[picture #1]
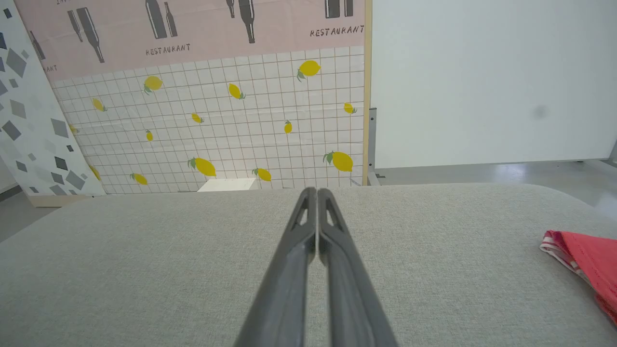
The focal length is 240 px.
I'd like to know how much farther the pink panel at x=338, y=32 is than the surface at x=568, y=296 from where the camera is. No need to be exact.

about 55 cm

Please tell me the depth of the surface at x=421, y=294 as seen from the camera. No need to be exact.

about 24 cm

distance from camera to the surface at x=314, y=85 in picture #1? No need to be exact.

about 85 cm

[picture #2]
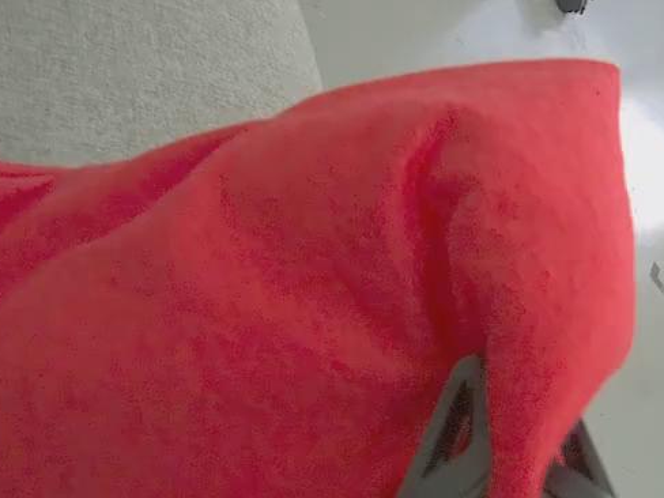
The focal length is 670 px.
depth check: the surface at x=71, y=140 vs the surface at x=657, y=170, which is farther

the surface at x=657, y=170

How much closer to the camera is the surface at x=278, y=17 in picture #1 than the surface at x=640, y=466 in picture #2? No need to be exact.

28 cm

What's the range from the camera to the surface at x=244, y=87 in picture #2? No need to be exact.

about 29 cm

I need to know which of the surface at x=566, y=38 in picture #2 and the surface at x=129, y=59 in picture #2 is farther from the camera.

the surface at x=566, y=38 in picture #2

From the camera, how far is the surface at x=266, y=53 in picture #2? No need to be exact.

about 31 cm

